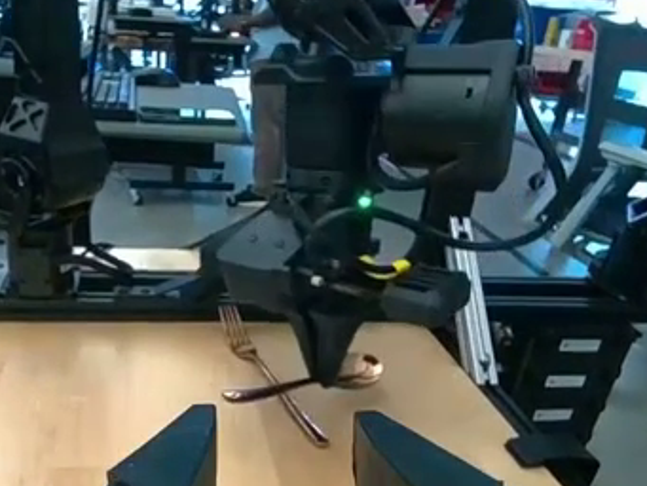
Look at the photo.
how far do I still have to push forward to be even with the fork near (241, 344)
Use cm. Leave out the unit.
40.1
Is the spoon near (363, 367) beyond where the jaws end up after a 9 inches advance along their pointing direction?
yes
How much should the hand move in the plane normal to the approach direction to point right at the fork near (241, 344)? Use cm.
1.4 to the left, 13.4 down
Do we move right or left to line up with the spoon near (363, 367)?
right
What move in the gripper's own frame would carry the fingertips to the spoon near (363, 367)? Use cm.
8.7 to the right, 14.5 down, 37.6 forward
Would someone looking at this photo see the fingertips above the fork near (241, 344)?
no
